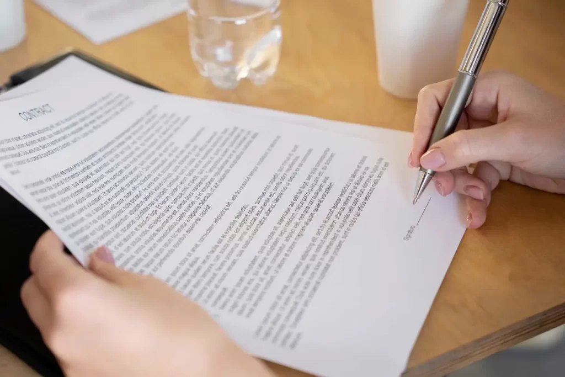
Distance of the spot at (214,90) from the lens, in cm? 53.3 centimeters
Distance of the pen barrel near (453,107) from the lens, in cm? 43.9 centimeters
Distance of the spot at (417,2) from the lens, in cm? 47.6 centimeters
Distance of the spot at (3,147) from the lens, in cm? 43.9 centimeters
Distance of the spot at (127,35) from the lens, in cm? 59.4 centimeters
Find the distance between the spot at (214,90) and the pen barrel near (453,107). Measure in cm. 16.8 centimeters
